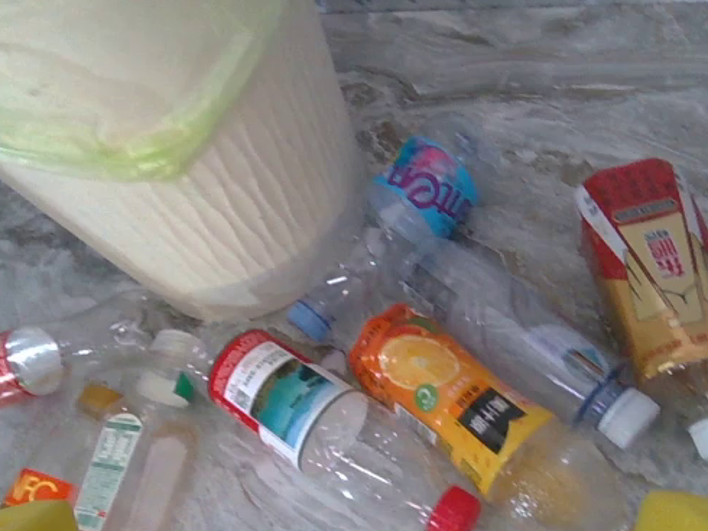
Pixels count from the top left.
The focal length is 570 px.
**Question:** Would reaching the green-white label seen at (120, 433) require the gripper fingertips to move farther than 50 centimetres in a straight line? True or false?
**Answer:** false

**Question:** Is the orange-label bottle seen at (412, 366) on the left-hand side of the gripper? True or false?
**Answer:** false

**Question:** Hey, if I nudge the gripper 50 centimetres forward, are the fingertips going to end up past the orange-label bottle? True or false?
**Answer:** true

